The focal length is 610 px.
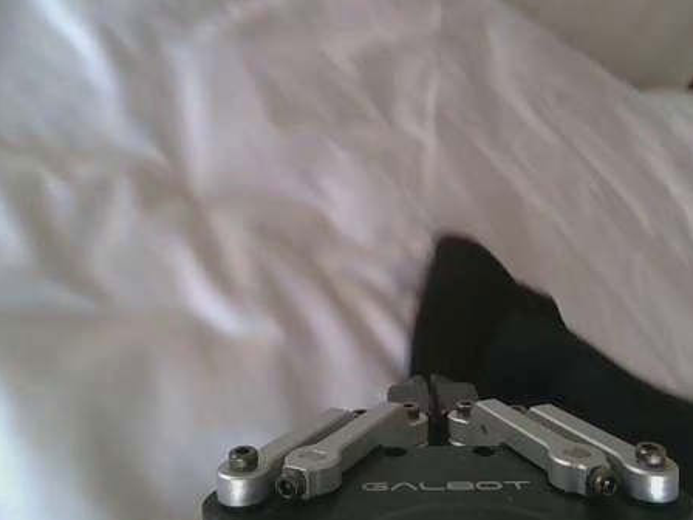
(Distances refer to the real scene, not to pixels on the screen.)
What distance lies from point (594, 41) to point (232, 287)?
345.6cm

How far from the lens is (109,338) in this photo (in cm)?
24.5

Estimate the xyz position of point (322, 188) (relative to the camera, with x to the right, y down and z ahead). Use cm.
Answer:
(-1.5, -4.7, 39.9)

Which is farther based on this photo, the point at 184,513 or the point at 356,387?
the point at 356,387

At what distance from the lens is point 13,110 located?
0.327m

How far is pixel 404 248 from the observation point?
0.389m

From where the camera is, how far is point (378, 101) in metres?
0.539

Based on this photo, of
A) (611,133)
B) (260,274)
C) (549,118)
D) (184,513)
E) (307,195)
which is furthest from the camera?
(611,133)

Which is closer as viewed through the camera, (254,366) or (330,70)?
(254,366)

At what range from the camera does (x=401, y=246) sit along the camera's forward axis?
0.388 metres

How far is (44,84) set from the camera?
13.85 inches

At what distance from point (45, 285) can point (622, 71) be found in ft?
11.757

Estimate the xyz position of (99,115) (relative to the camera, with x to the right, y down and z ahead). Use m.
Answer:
(-0.138, -0.082, 0.354)

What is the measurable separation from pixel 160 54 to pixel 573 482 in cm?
39.0

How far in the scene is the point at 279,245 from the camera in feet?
1.103

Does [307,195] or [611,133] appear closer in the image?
[307,195]

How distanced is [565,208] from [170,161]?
379mm

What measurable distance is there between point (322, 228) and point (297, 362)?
116mm

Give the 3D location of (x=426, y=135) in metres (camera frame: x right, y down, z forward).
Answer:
(0.070, -0.109, 0.529)

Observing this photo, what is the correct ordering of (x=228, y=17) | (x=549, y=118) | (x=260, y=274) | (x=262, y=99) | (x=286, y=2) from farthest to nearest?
(x=549, y=118), (x=286, y=2), (x=228, y=17), (x=262, y=99), (x=260, y=274)

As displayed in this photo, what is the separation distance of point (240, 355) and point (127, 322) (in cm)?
4.7

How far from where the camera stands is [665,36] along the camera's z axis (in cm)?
315.2

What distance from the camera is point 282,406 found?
0.255 m
